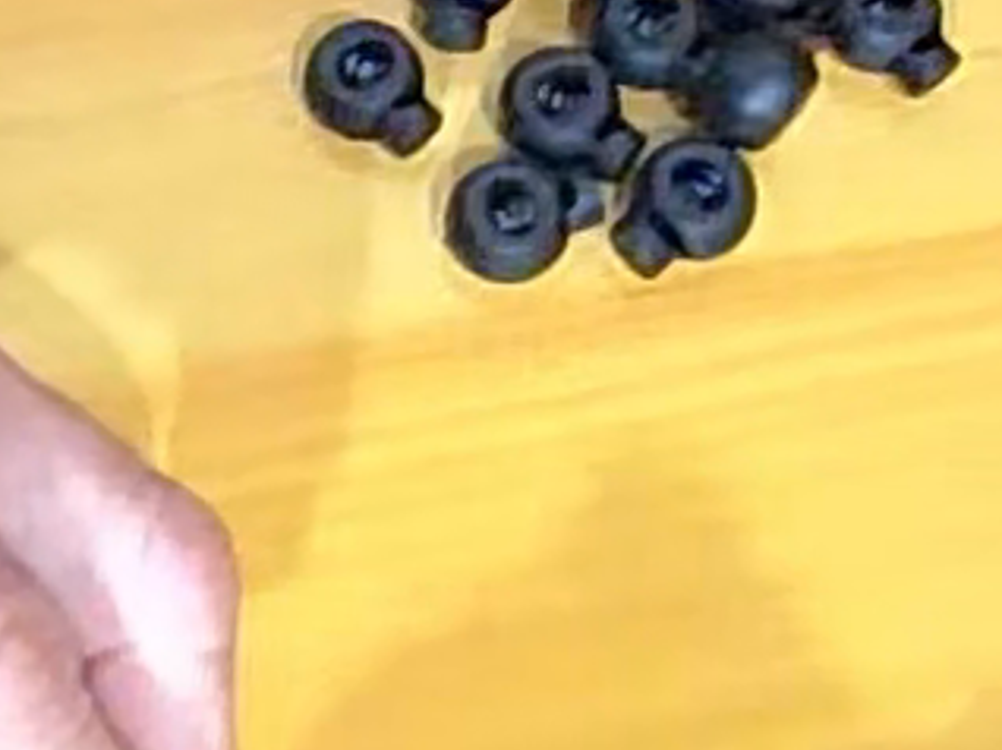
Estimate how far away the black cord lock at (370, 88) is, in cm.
32.5
